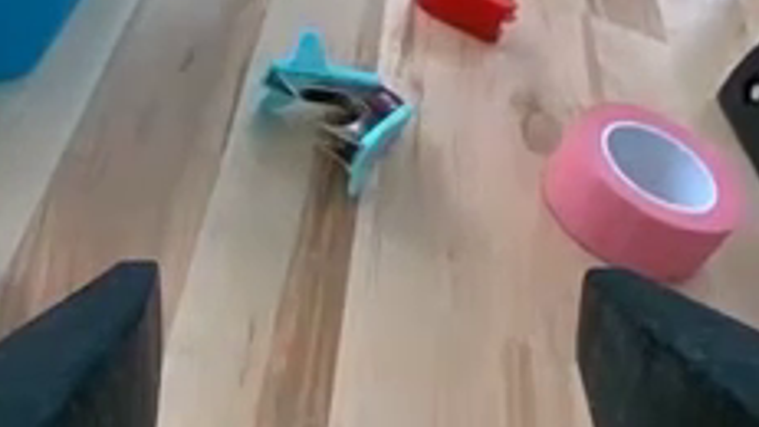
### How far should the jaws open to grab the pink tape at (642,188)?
A grasp on the pink tape at (642,188) requires a jaw opening of about 0.061 meters.

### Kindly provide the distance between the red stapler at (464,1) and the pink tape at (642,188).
The distance from the red stapler at (464,1) to the pink tape at (642,188) is 0.106 meters.

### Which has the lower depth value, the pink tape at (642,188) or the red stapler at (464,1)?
Looking at the pink tape at (642,188) and the red stapler at (464,1), what sits nearer the lens is the pink tape.

